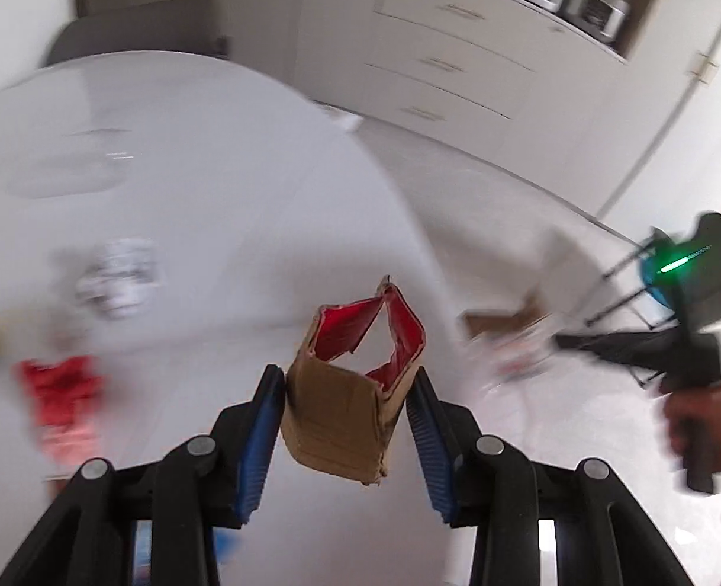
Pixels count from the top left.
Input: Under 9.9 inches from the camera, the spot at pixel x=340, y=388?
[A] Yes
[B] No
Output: [A] Yes
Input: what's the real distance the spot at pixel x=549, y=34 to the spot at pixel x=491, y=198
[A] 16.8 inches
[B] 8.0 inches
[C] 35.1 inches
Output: [C] 35.1 inches
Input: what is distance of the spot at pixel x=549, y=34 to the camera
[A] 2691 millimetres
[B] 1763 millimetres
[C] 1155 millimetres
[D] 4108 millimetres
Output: [C] 1155 millimetres
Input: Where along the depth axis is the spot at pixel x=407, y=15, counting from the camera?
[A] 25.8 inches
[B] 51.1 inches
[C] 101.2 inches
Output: [B] 51.1 inches
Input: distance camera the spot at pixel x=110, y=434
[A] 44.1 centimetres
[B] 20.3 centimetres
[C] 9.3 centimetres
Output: [B] 20.3 centimetres
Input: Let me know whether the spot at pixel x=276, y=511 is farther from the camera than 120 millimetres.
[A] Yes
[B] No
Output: [A] Yes
